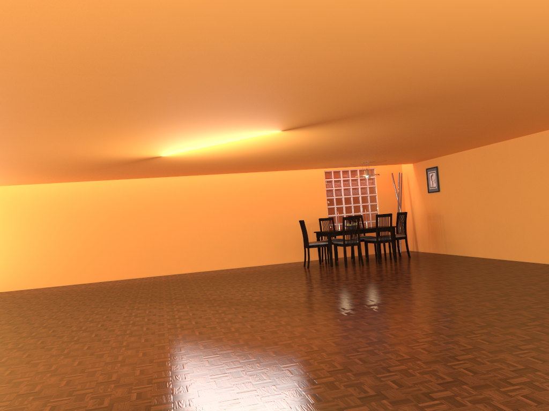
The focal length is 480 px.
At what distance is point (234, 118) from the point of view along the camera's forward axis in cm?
388

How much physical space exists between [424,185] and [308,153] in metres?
3.41

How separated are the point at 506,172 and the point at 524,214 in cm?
66

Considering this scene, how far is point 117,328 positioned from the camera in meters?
4.22

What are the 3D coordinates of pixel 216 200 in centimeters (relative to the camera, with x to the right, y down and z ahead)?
(-107, -9, 875)

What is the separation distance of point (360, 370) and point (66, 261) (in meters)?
6.79

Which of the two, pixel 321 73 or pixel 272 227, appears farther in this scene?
pixel 272 227

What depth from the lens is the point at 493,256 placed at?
283 inches

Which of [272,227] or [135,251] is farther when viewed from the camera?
[272,227]

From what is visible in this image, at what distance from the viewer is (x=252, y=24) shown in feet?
6.71

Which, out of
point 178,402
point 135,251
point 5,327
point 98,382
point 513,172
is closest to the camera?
point 178,402

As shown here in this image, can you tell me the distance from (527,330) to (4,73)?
347 centimetres

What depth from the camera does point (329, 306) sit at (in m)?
4.46

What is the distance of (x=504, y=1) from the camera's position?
6.61ft

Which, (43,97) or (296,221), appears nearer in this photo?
(43,97)

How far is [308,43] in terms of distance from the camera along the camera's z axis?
2319mm

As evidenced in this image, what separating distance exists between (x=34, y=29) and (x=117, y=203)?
22.0 feet

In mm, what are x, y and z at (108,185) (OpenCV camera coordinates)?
(-2904, -352, 8321)

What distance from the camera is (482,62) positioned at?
2.88 meters

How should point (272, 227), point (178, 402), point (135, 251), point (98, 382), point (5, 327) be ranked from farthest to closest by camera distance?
point (272, 227) > point (135, 251) > point (5, 327) > point (98, 382) > point (178, 402)

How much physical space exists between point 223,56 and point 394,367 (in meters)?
1.90

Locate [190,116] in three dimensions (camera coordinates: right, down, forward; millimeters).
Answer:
(-656, -694, 3717)

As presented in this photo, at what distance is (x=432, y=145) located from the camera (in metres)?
6.63
